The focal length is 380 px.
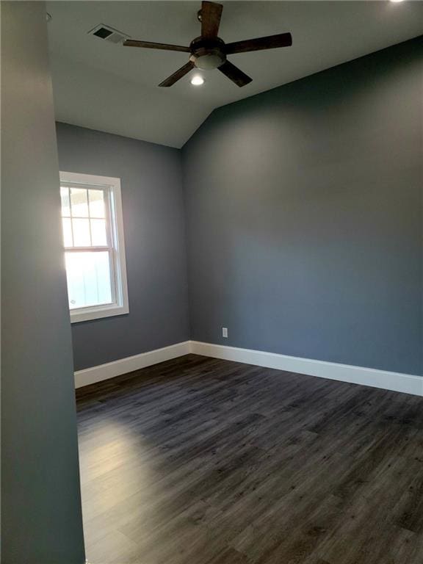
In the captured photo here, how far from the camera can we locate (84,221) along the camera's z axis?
4.26 m

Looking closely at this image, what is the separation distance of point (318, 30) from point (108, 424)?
12.0ft

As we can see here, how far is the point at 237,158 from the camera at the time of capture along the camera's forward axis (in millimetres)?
4555

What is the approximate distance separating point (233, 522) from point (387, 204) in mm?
2933

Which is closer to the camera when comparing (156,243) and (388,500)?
(388,500)

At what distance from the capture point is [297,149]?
4043mm

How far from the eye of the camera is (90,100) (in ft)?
12.5

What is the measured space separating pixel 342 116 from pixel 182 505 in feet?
11.8

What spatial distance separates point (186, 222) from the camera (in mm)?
5203

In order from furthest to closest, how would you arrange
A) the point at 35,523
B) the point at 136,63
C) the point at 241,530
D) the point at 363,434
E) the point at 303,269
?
the point at 303,269, the point at 136,63, the point at 363,434, the point at 241,530, the point at 35,523

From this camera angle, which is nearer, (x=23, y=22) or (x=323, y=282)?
(x=23, y=22)

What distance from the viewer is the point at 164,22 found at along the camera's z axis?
2.80 m

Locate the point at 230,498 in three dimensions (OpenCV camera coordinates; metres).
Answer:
(0.11, 1.23, 2.13)

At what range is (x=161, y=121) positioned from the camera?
4.50 meters

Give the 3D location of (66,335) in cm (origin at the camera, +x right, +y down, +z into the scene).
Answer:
(-57, 21, 149)

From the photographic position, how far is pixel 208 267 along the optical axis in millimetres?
5016

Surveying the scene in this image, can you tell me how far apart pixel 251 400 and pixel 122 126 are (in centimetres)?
332

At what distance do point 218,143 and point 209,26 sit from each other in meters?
2.33

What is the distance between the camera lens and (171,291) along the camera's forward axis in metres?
5.07

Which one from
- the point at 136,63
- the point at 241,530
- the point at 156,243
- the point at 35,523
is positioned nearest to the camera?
the point at 35,523

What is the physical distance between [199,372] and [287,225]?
77.7 inches

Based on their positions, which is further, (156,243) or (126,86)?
(156,243)

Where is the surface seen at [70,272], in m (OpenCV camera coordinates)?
(-1.56, -0.11, 4.15)
